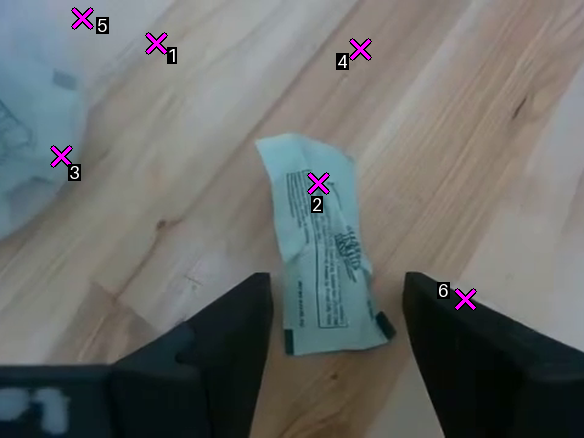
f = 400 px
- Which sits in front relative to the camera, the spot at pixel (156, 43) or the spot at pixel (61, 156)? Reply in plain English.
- That's the spot at pixel (61, 156).
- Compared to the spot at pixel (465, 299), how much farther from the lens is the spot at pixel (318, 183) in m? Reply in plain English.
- It's 0.030 m deeper.
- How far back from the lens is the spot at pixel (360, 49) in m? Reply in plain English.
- Approximately 0.134 m.
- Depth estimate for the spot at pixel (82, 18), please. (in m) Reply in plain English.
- Its depth is about 0.138 m.
